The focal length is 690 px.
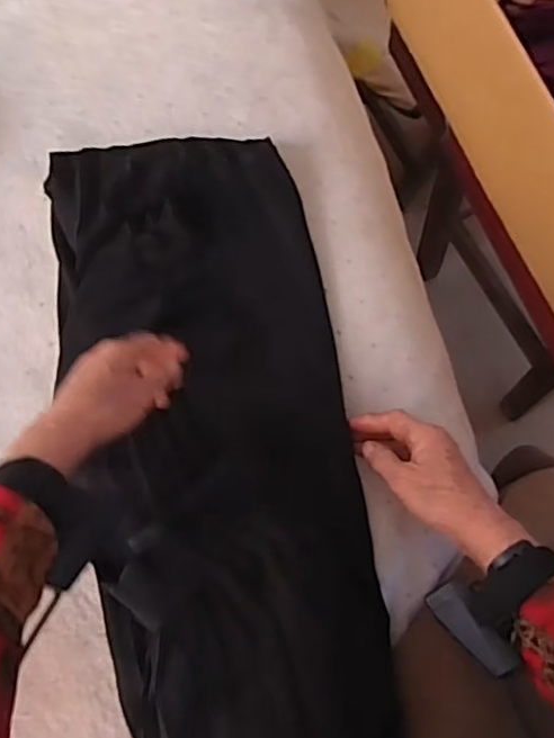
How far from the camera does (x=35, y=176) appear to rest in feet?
2.050

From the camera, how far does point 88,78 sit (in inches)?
25.65

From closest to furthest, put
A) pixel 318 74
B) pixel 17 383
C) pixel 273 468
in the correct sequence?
pixel 273 468 < pixel 17 383 < pixel 318 74

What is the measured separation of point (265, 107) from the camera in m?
0.632

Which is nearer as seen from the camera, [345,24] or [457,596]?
[457,596]

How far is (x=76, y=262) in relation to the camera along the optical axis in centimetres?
58.8

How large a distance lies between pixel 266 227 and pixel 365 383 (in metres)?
0.155

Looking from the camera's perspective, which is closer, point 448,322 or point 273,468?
point 273,468

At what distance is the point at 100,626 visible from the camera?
21.12 inches

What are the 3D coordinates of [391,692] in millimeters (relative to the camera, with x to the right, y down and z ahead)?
(81, 228, 472)

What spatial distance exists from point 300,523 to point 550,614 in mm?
179

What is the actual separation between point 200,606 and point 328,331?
9.60 inches

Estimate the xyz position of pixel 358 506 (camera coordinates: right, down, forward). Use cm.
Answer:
(6.6, 11.2, 55.1)

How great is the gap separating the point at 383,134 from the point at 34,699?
1.047m

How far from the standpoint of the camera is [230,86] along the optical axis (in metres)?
0.638

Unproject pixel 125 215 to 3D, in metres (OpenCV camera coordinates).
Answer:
(-0.127, -0.129, 0.591)

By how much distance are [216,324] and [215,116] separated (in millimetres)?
198

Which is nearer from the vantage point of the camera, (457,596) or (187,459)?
(457,596)

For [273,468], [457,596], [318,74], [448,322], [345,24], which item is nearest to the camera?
[457,596]

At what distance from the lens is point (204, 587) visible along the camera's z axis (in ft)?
1.607

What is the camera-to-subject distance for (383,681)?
0.477 meters

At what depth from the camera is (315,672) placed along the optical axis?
18.01 inches

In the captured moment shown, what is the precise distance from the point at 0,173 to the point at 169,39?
19.7 centimetres
